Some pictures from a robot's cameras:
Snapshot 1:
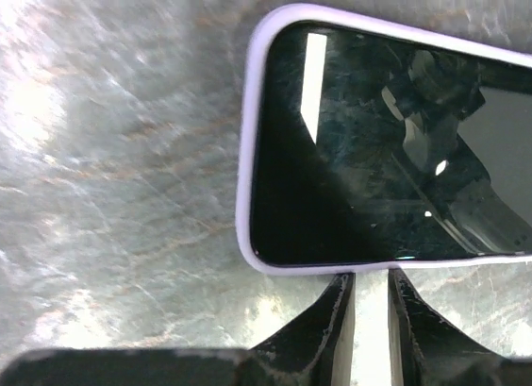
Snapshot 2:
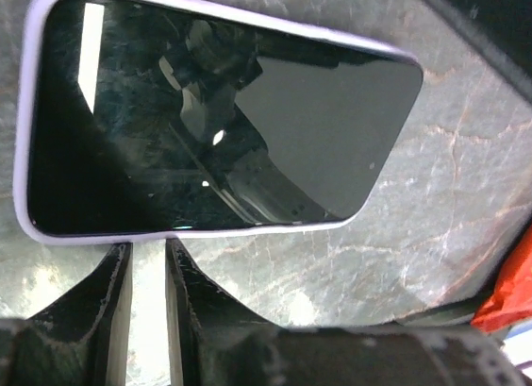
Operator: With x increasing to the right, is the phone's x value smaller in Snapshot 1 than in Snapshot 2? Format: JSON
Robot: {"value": "no"}
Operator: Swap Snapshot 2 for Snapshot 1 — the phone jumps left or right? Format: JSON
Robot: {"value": "right"}
